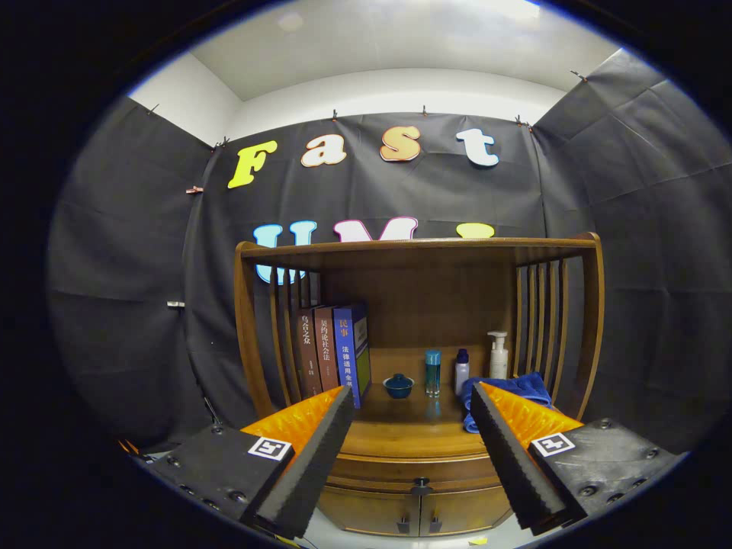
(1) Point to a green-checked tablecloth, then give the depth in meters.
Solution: I'd need a view that shows the green-checked tablecloth, and this one doesn't.
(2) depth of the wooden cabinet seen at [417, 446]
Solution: 0.317 meters
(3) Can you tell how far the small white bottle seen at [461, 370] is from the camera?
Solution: 0.494 meters
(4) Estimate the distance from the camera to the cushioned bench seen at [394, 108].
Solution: I'd need a view that shows the cushioned bench, and this one doesn't.
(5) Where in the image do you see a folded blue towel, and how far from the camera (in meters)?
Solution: [520, 387], 0.372 meters
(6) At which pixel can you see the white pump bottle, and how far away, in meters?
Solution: [498, 356], 0.495 meters
